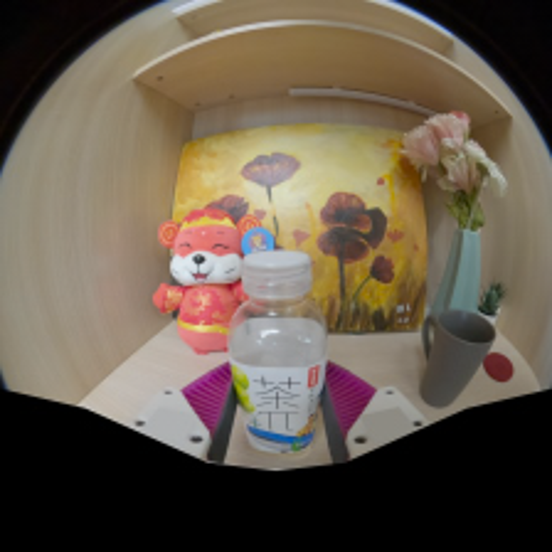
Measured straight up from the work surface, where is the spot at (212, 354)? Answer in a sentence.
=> Its height is 0.000 m.
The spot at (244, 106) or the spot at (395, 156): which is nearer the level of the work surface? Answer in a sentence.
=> It's the spot at (395, 156).
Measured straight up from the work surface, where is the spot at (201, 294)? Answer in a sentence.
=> Its height is 0.103 m.
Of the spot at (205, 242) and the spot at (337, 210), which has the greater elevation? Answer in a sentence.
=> The spot at (337, 210) is higher.
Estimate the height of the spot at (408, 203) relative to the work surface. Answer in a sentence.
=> Its height is 0.236 m.
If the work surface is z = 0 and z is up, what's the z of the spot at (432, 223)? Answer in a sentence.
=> It's 0.205 m up.
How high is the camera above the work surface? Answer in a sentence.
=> The camera is at 0.205 m.
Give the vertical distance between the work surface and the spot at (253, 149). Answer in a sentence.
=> Its height is 0.342 m.
